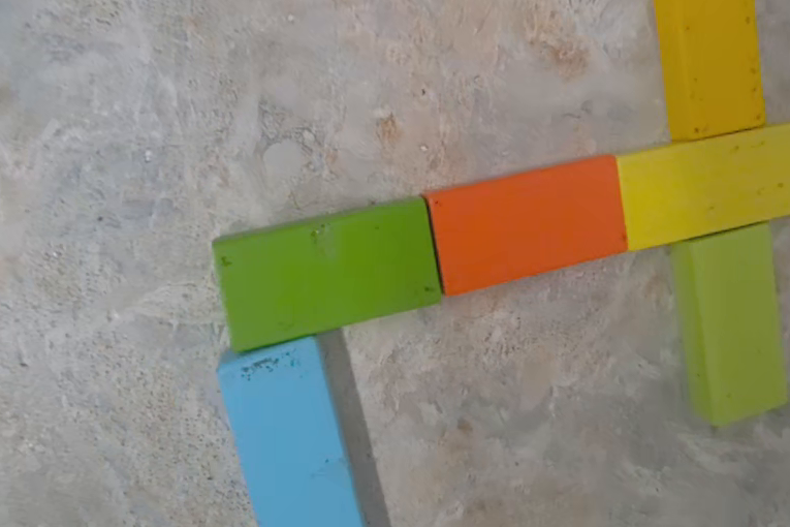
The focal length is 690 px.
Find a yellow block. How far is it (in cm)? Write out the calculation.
Position in the image: (696, 189)
Edges: (729, 135), (748, 224)
Span in the image = √((748 - 729)² + (224 - 135)²) = 91 px
True span ≈ 2.9 cm
Depth = focal length · true span / span in the image = 690 · 2.9 / 91 = 22.0 cm
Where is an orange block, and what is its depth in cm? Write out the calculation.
Position in the image: (531, 223)
Edges: (436, 245), (621, 204)
Span in the image = √((621 - 436)² + (245 - 204)²) = 189 px
True span ≈ 6.0 cm
Depth = focal length · true span / span in the image = 690 · 6.0 / 189 = 21.9 cm
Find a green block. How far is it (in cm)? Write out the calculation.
Position in the image: (317, 275)
Edges: (222, 296), (434, 252)
Span in the image = √((434 - 222)² + (296 - 252)²) = 217 px
True span ≈ 6.1 cm
Depth = focal length · true span / span in the image = 690 · 6.1 / 217 = 19.4 cm
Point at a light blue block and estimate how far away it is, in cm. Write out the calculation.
Position in the image: (296, 477)
Edges: (254, 509), (353, 483)
Span in the image = √((353 - 254)² + (509 - 483)²) = 102 px
True span ≈ 2.9 cm
Depth = focal length · true span / span in the image = 690 · 2.9 / 102 = 19.6 cm
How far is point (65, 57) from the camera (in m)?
0.19
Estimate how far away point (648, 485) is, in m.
0.25
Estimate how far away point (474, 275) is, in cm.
21.1
